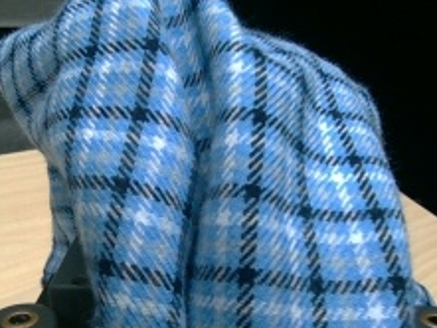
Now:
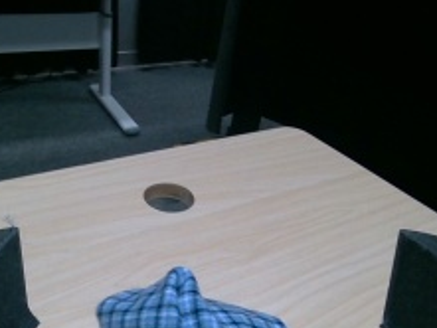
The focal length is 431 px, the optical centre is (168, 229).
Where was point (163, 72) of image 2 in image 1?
hidden
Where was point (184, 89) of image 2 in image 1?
hidden
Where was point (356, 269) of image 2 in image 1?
hidden
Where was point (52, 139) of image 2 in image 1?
hidden
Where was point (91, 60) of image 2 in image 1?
hidden
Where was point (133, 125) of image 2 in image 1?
hidden
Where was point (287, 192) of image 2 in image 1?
hidden
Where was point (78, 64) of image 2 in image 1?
hidden
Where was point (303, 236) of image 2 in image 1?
hidden
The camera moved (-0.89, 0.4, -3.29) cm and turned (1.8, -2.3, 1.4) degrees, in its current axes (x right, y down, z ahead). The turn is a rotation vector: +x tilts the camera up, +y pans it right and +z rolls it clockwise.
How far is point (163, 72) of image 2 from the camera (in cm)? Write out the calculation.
Same point in image 1: hidden, so can't triangulate
Depth ≈ 254.2 cm
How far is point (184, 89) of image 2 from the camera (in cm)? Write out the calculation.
Same point in image 1: hidden, so can't triangulate
Depth ≈ 237.2 cm
